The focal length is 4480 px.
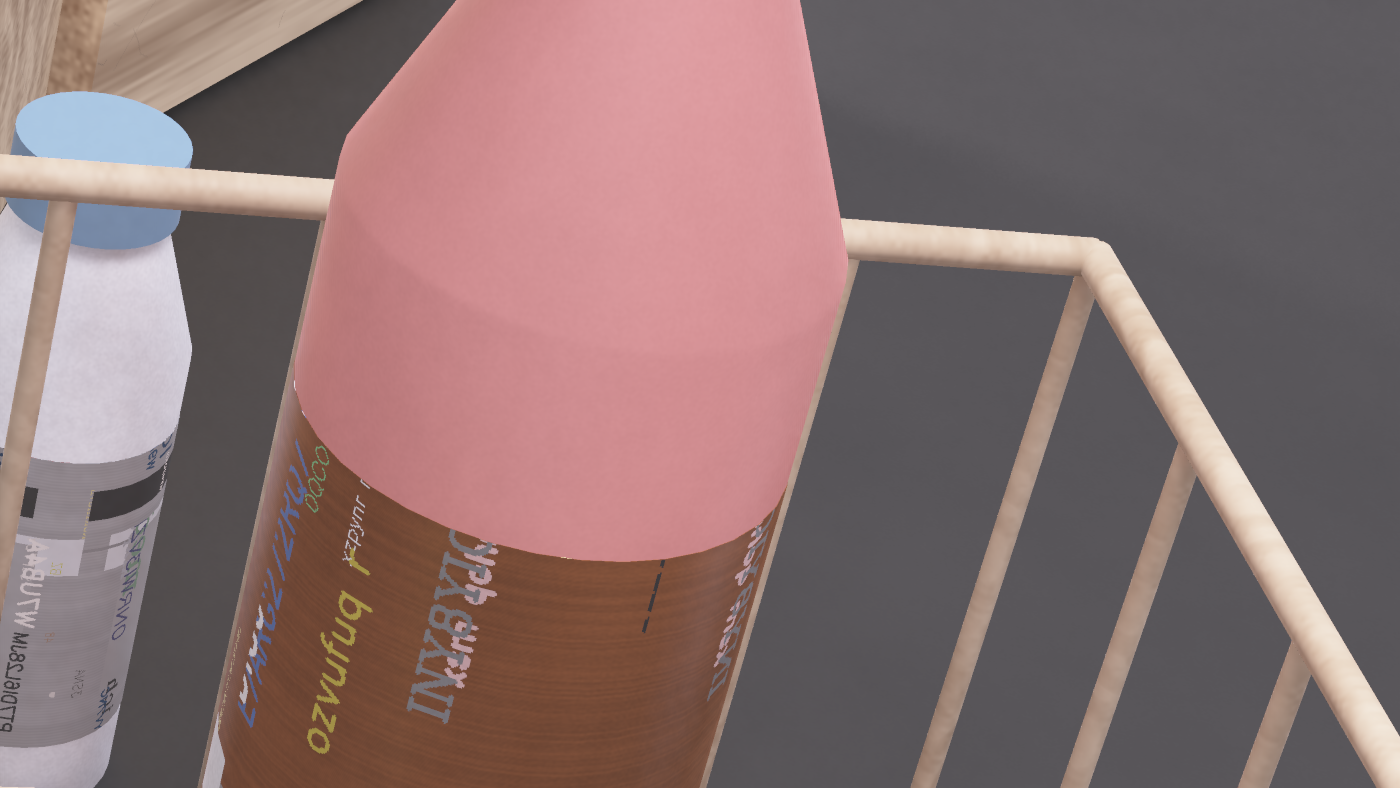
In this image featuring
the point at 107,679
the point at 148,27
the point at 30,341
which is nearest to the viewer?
the point at 30,341

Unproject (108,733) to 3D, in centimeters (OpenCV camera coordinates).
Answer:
(-10.7, 6.1, 81.2)

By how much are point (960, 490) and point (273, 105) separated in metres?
0.194

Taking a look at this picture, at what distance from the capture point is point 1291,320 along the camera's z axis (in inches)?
42.22

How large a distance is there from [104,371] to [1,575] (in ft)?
0.126

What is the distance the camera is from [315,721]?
26.24 inches

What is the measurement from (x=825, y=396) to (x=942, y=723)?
177 millimetres

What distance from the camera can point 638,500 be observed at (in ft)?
2.092

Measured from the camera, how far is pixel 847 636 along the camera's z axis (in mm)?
914

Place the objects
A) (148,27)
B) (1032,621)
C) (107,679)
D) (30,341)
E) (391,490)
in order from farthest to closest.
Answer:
(148,27) → (1032,621) → (107,679) → (30,341) → (391,490)

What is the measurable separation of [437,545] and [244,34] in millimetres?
421

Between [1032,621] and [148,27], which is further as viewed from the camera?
[148,27]

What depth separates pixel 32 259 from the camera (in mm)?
753

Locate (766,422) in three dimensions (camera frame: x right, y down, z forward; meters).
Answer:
(0.010, 0.004, 0.644)

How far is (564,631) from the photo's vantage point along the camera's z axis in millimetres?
648

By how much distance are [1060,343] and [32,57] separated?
11.04 inches

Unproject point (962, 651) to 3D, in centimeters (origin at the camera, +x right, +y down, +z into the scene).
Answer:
(4.8, 4.7, 81.9)

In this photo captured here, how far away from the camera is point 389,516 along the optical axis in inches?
25.37

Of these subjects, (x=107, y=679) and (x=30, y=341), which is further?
(x=107, y=679)

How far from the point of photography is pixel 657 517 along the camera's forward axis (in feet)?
2.103

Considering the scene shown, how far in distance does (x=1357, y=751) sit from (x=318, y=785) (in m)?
0.155

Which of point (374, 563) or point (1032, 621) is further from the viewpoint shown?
point (1032, 621)

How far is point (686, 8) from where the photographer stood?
0.616 m
